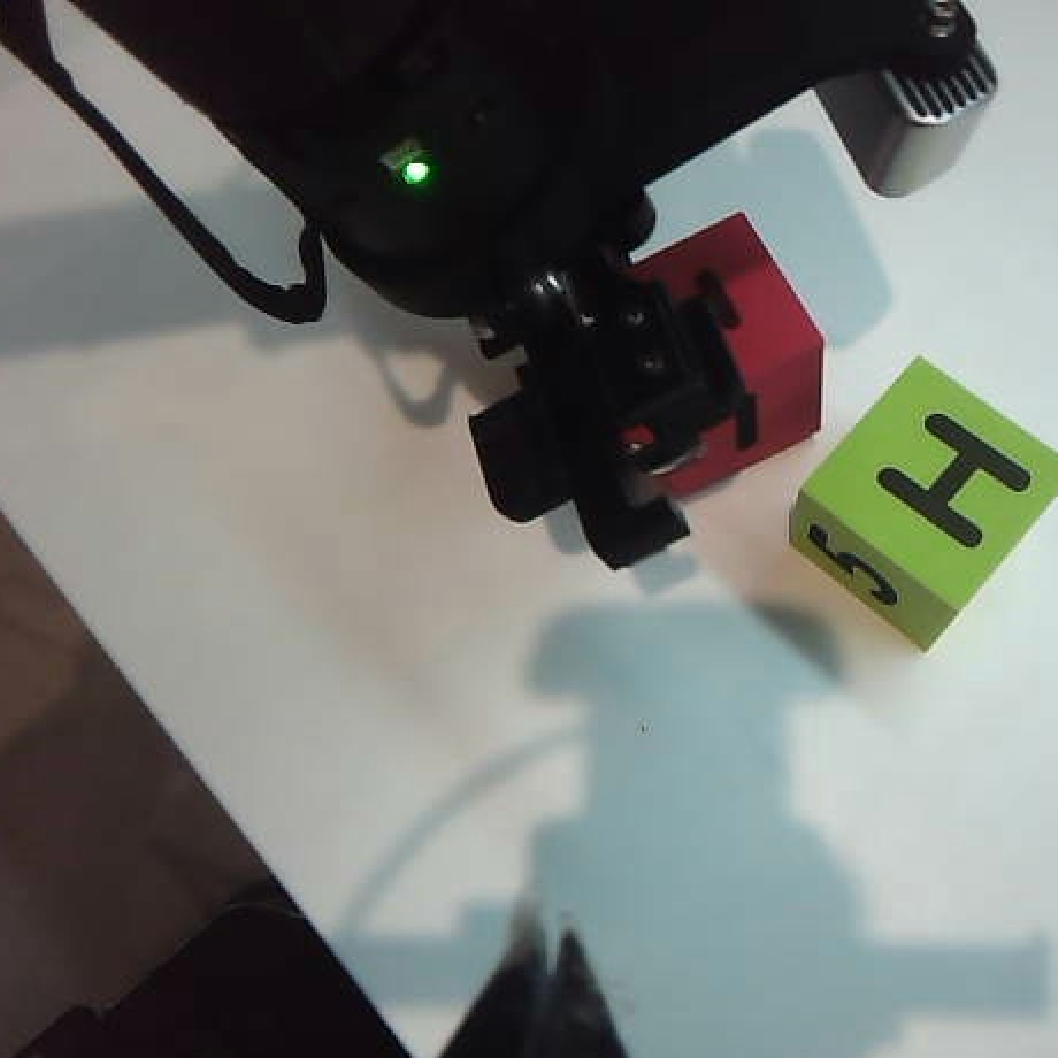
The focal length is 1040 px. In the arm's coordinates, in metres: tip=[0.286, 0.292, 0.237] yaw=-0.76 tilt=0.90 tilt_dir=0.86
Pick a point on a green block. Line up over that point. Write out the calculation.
Green block: pixel (934, 484)
Where the gripper would land: (663, 939)
Error right in the picture ≈ 0.071 m
Error up in the picture ≈ 0.112 m
Picture right, in the arm's axes = (cos(yaw), sin(yaw)) = (cos(-0.76), sin(-0.76)) = (0.725, -0.689)
Picture up, in the arm's axes = (-sin(yaw), cos(yaw)) = (0.689, 0.725)
Move = error right · picture right + error up · picture up = 0.071 · (0.725, -0.689) + 0.112 · (0.689, 0.725) = (0.129, 0.032) m
Goal = tip + move = (0.286, 0.292) + (0.129, 0.032) = (0.415, 0.324) m
Length of the move = √(0.129² + 0.032²) = 0.133 m
Already lined up (within 0.02 m)? 0.133 ≥ 0.02, so no
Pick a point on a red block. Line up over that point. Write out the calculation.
Red block: pixel (776, 343)
Where the gripper would land: (663, 939)
Error right in the picture ≈ 0.031 m
Error up in the picture ≈ 0.152 m
Picture right, in the arm's axes = (cos(yaw), sin(yaw)) = (cos(-0.76), sin(-0.76)) = (0.725, -0.689)
Picture up, in the arm's axes = (-sin(yaw), cos(yaw)) = (0.689, 0.725)
Move = error right · picture right + error up · picture up = 0.031 · (0.725, -0.689) + 0.152 · (0.689, 0.725) = (0.127, 0.089) m
Goal = tip + move = (0.286, 0.292) + (0.127, 0.089) = (0.413, 0.381) m
Length of the move = √(0.127² + 0.089²) = 0.155 m
Already lined up (within 0.02 m)? 0.155 ≥ 0.02, so no
